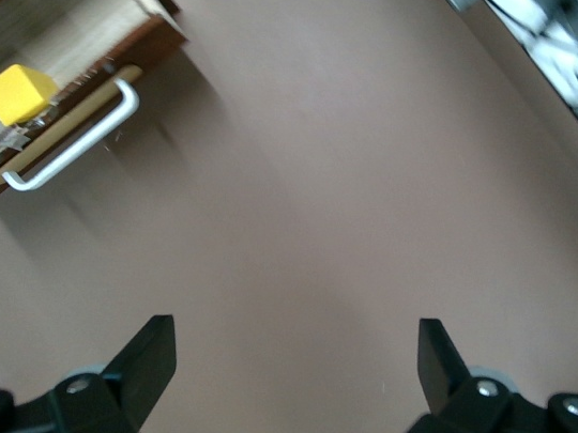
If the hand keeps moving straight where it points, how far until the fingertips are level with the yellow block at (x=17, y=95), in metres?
approximately 0.274 metres
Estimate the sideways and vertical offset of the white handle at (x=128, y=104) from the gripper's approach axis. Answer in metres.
0.201 metres left / 0.106 metres up
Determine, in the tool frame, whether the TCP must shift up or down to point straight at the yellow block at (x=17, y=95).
up
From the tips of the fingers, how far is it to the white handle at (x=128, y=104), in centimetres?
approximately 37.3 centimetres
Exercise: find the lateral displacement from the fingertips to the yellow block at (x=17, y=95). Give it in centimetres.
30.5 centimetres left
